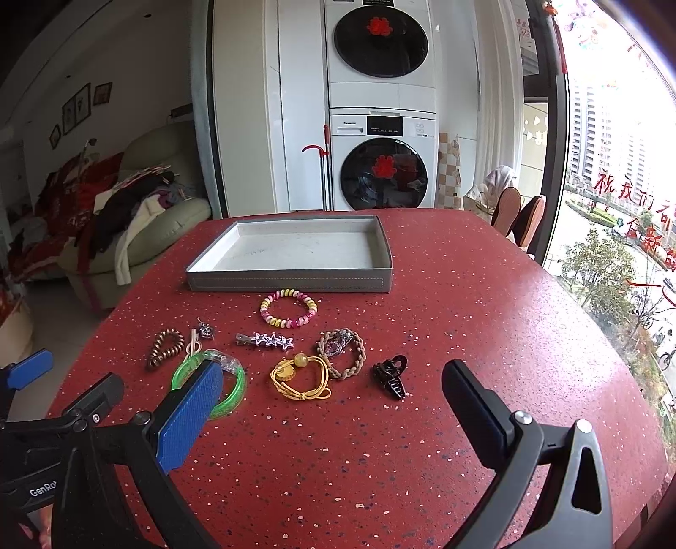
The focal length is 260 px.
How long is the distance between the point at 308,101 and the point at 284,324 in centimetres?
136.2

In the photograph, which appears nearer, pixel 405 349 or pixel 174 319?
pixel 405 349

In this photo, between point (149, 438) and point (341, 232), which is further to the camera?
point (341, 232)

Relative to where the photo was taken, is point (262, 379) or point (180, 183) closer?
point (262, 379)

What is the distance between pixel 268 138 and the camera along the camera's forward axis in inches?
39.51

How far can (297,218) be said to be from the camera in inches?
19.84

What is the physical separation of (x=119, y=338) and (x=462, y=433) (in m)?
0.420

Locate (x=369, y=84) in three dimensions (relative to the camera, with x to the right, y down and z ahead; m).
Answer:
(0.203, -1.064, 1.038)

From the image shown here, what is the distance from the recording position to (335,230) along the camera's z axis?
19.80 inches

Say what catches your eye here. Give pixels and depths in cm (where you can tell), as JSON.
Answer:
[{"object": "green bangle", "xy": [238, 390]}, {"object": "pink-yellow bead bracelet", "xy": [288, 307]}, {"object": "brown coil tie", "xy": [165, 348]}, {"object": "red speckled table", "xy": [485, 304], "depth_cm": 30.1}, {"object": "braided brown tie", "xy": [342, 350]}, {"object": "yellow cord tie", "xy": [302, 375]}]

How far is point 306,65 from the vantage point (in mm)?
1018

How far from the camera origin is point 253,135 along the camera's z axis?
994 millimetres

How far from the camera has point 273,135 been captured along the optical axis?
1062 millimetres

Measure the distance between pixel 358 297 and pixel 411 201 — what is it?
1.257 metres

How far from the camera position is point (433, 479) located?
0.457 ft

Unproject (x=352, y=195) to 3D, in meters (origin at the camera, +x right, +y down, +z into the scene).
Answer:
(0.122, -0.526, 1.406)

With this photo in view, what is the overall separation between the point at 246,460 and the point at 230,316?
0.187 meters

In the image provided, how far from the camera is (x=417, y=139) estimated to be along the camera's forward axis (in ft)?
3.911
